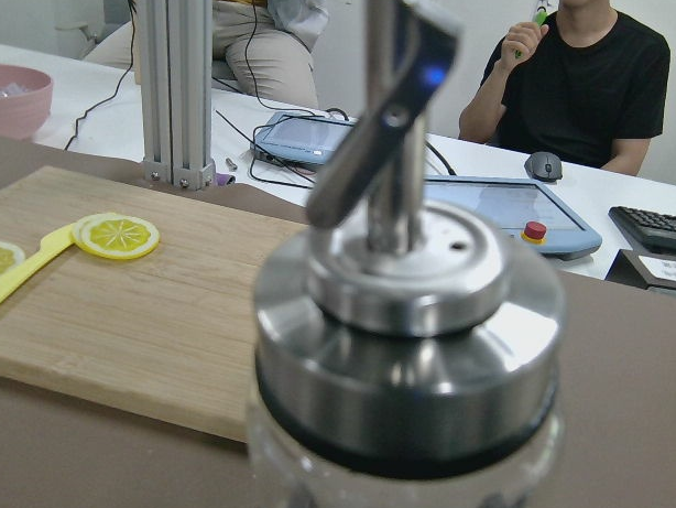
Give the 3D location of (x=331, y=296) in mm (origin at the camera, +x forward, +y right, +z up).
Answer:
(165, -2, -14)

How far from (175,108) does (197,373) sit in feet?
0.971

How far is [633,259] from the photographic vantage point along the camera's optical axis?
63.8cm

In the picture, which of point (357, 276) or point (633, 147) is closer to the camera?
point (357, 276)

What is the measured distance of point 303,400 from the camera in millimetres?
164

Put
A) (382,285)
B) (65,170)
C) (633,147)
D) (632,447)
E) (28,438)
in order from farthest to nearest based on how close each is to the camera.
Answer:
(633,147) > (65,170) > (632,447) > (28,438) > (382,285)

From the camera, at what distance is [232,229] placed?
46.5 centimetres

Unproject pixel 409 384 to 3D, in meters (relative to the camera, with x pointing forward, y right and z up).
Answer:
(0.151, 0.021, -0.038)

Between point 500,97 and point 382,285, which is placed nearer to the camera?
point 382,285

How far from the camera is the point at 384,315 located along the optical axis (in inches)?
6.16

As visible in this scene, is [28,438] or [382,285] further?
[28,438]

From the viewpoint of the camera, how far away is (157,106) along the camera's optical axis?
50.9 centimetres

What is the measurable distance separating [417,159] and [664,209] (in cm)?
102.1

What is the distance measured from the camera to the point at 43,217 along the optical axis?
0.440m

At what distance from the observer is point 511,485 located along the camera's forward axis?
0.176 metres

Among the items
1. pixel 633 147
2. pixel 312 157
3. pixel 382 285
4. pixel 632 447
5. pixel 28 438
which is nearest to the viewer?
pixel 382 285

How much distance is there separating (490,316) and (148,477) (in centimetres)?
20.9

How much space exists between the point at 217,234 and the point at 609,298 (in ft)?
1.228

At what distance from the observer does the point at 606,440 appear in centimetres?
33.9

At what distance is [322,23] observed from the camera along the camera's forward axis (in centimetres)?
158.1

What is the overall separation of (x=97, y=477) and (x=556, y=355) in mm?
323

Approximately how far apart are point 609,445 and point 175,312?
308 mm

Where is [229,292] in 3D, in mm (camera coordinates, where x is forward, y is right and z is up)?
(390, -83, -29)
